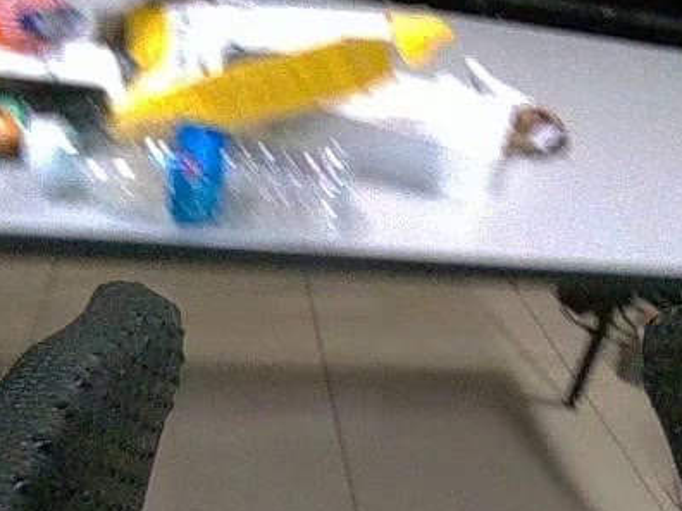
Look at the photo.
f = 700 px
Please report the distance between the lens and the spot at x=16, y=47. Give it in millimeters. 417 millimeters from the camera.
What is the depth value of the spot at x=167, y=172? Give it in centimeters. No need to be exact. Estimated at 33 centimeters.
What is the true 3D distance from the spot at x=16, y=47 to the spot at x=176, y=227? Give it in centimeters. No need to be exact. I get 17 centimeters.
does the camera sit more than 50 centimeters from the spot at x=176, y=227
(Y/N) N
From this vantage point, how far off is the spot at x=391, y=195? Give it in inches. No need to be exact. It's about 16 inches away.
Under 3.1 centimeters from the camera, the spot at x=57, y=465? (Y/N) N
